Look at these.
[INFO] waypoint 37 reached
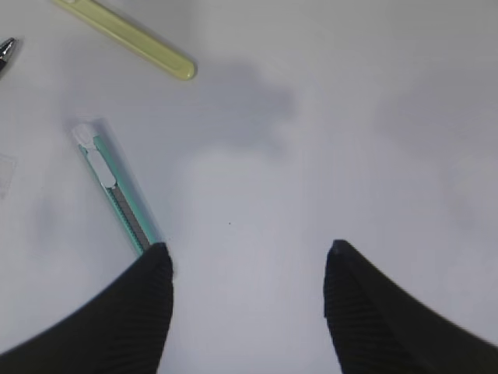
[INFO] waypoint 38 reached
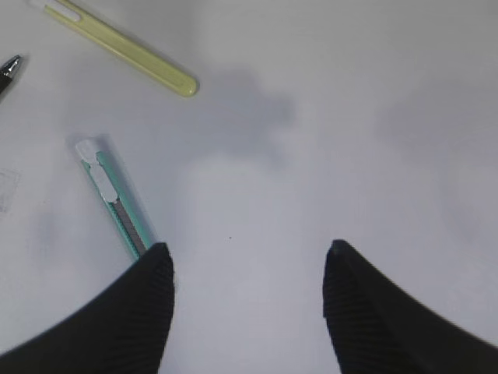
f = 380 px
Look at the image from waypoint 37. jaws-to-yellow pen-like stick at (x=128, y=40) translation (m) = left 0.079, then up 0.045, then forward 0.188
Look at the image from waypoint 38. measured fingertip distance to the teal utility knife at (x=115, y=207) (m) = 0.180
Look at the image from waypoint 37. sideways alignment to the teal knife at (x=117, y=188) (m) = left 0.089
